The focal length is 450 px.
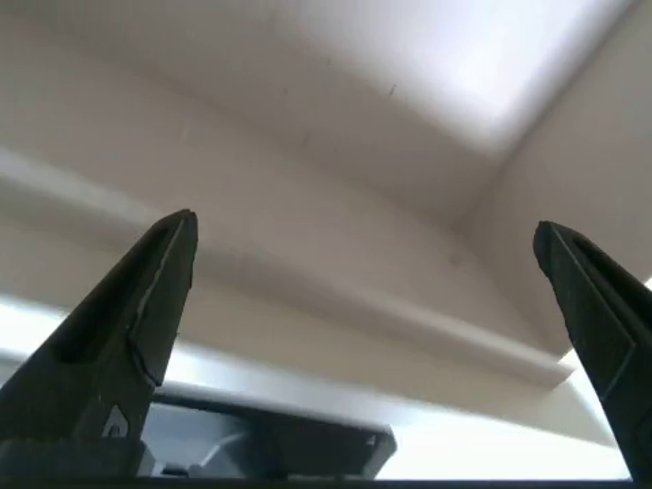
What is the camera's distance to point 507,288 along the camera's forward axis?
263 mm

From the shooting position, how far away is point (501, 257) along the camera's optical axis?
0.27 metres

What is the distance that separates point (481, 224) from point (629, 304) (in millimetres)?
196

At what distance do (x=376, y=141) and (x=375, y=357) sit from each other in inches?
5.75

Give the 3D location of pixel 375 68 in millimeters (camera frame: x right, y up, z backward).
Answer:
(29, 103, -260)

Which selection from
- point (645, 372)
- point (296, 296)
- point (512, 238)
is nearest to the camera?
point (645, 372)

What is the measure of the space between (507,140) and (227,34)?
0.620ft

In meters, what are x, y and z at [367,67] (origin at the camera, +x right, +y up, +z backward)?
(0.024, 0.104, -0.259)

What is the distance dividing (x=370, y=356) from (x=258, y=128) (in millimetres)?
150

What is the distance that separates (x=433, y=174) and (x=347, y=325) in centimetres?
14.3

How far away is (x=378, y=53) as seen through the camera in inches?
10.08

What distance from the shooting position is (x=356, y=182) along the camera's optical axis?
0.949 ft

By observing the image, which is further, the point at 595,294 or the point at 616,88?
the point at 616,88

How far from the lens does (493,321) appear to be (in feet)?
0.77

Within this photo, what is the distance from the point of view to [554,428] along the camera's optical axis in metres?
0.21

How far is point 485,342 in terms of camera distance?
0.22m

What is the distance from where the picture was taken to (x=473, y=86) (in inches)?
10.88

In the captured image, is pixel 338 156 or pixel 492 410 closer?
pixel 492 410

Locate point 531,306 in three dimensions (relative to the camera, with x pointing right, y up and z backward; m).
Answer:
(0.115, -0.035, -0.245)

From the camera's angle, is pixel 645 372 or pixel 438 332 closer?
pixel 645 372

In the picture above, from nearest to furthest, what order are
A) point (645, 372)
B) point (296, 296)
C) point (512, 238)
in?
1. point (645, 372)
2. point (296, 296)
3. point (512, 238)

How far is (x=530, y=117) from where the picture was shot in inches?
11.30

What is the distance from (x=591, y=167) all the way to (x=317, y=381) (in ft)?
0.62
